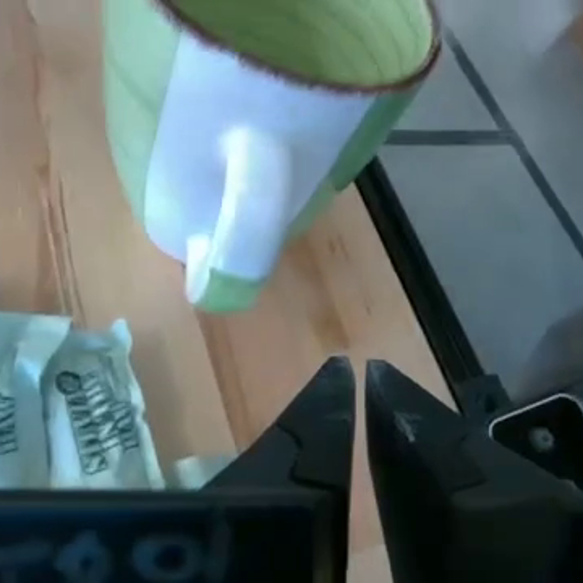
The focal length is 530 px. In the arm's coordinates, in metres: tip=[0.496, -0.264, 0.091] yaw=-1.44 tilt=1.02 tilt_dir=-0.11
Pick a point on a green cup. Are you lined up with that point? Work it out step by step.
Green cup: pixel (259, 88)
Spot straight below the gripper: (261, 487)
Gap right in the picture ≈ -0.034 m
Gap up in the picture ≈ 0.052 m
Picture right, in the arm's axes = (cos(yaw), sin(yaw)) = (cos(-1.44), sin(-1.44)) = (0.130, -0.991)
Picture up, in the arm's axes = (-sin(yaw), cos(yaw)) = (0.991, 0.130)
Move = gap right · picture right + gap up · picture up = -0.034 · (0.130, -0.991) + 0.052 · (0.991, 0.130) = (0.047, 0.040) m
Target = tip + move = (0.496, -0.264) + (0.047, 0.040) = (0.543, -0.224) m
Length of the move = √(0.047² + 0.040²) = 0.062 m
Lined up (within 0.02 m)? 0.062 ≥ 0.02, so no
